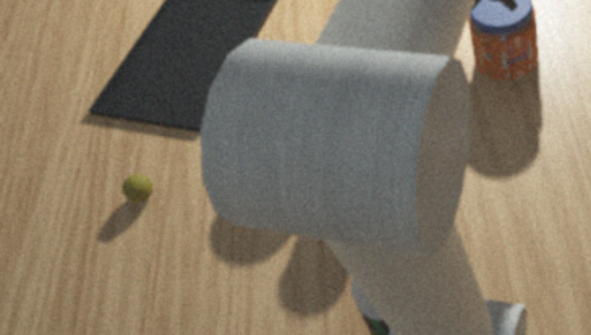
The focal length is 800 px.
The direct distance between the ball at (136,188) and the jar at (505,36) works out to 18 inches.
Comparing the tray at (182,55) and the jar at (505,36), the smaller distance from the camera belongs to the jar.
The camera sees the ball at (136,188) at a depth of 38 inches.
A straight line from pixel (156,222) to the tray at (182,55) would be 11 inches long.
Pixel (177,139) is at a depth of 41 inches.
